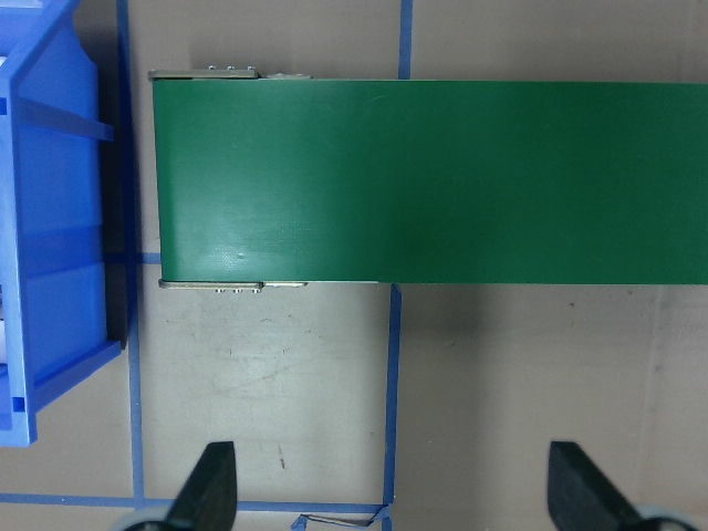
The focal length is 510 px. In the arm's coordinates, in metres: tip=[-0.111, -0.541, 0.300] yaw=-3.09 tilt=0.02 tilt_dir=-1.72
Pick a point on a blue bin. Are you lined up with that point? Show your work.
Blue bin: pixel (52, 326)
Where the gripper would land: (371, 301)
Offset right in the image ~ -0.236 m
Offset up in the image ~ 0.001 m
Image right, in the arm's axes = (cos(yaw), sin(yaw)) = (cos(-3.09), sin(-3.09)) = (-0.999, -0.052)
Image up, in the arm's axes = (-sin(yaw), cos(yaw)) = (0.052, -0.999)
Move = offset right * image right + offset up * image up = -0.236 * (-0.999, -0.052) + 0.001 * (0.052, -0.999) = (0.236, 0.011) m
Goal = tip + move = (-0.111, -0.541) + (0.236, 0.011) = (0.125, -0.530) m
Length of the move = sqrt(0.236**2 + 0.011**2) = 0.236 m
Lined up (within 0.02 m)? 0.236 >= 0.02, so no
